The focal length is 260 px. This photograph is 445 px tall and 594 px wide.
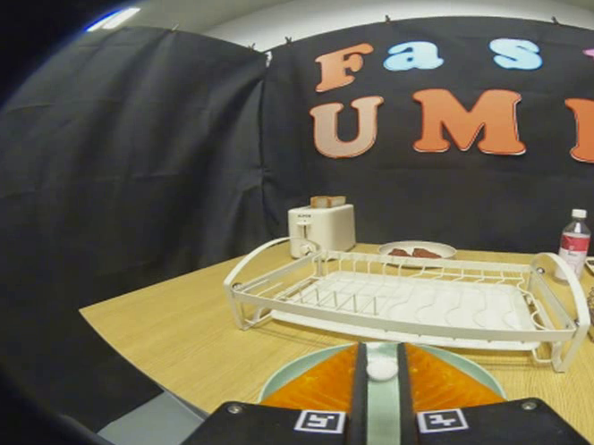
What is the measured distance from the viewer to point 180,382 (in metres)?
0.233

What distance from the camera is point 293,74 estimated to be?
0.949m

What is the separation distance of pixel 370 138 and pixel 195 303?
0.702 meters

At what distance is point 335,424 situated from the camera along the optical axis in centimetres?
6.0

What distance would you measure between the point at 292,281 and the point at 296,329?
0.659ft

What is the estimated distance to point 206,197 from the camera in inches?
37.51

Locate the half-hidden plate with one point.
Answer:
[293,370]

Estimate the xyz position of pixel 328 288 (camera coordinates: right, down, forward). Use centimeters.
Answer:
(6.0, 12.4, 47.5)

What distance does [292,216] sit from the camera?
2.317 feet

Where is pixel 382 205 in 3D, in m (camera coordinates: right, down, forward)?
(0.273, -0.056, 0.803)

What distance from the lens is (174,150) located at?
2.794ft

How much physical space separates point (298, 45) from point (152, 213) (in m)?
0.862

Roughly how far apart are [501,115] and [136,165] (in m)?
1.160

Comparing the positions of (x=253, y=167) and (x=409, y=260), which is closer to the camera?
(x=409, y=260)

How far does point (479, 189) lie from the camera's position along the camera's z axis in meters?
0.617

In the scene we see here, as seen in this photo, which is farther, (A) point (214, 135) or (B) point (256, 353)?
(A) point (214, 135)

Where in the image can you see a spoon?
[382, 369]

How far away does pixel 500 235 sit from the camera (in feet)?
1.921
